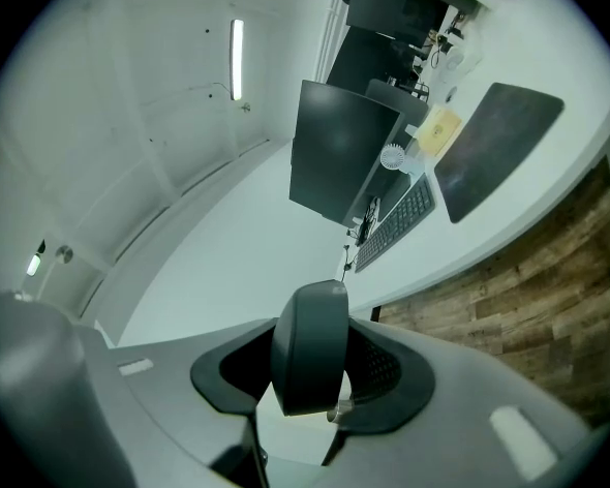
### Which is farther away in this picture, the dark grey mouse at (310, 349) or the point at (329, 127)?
the point at (329, 127)

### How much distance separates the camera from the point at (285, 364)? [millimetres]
67 mm

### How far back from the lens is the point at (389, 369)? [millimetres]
55 mm

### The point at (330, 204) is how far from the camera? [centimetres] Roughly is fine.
65 cm

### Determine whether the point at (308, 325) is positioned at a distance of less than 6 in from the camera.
yep

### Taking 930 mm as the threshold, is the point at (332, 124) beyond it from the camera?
nope

